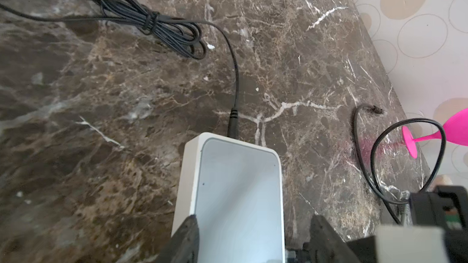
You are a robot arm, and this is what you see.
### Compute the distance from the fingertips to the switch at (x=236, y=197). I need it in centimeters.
3.2cm.

